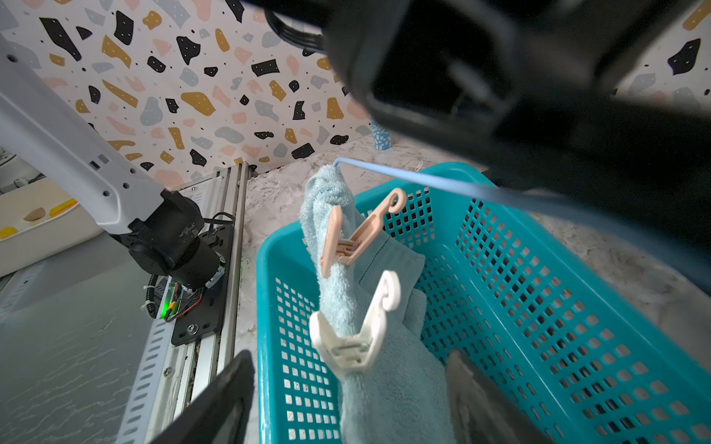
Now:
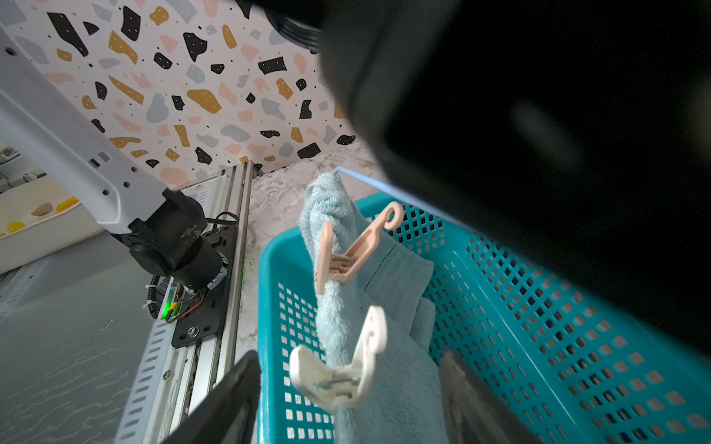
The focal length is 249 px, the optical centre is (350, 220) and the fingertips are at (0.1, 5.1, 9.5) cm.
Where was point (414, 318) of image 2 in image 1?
[407, 308]
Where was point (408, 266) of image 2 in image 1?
[400, 259]
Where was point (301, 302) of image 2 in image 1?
[298, 296]
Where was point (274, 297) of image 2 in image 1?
[272, 291]
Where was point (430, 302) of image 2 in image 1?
[422, 292]
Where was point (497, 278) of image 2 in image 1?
[485, 269]
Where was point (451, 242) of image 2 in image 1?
[441, 236]
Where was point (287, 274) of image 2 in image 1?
[284, 269]
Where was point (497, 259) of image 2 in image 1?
[483, 250]
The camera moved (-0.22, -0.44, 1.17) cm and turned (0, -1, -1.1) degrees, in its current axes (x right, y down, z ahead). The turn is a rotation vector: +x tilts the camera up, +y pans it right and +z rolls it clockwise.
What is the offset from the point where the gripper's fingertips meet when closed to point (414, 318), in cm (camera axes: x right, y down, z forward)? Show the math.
Same point in image 1: (407, 308)
Lens distortion: small
Corrected for the turn = (407, 308) rotated by (0, 1, 1.1) degrees = (410, 309)
Parallax in y = 309 - 318 = -9 px, too small to triangulate
Depth ~ 27.6 cm
Right of the camera ~ 7.2 cm
Down from the camera ~ 10.1 cm
Offset = (right, down, depth) - fingertips = (7.2, 10.1, 27.6) - (0.1, 5.1, 9.5) = (7.1, 5.0, 18.1) cm
If I closed now, would that point be between the fingertips? no
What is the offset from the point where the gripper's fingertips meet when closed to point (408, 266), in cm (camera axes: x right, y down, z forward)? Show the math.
Same point in image 1: (400, 259)
Lens distortion: small
Corrected for the turn = (400, 259) rotated by (0, 1, 1.1) degrees = (404, 260)
Parallax in y = 260 - 266 = -6 px, too small to triangulate
Depth ~ 31.3 cm
Right of the camera ~ 7.3 cm
Down from the camera ~ 5.4 cm
Offset = (right, down, depth) - fingertips = (7.3, 5.4, 31.3) - (0.1, 5.1, 9.5) = (7.2, 0.3, 21.8) cm
If I closed now, would that point be between the fingertips? no
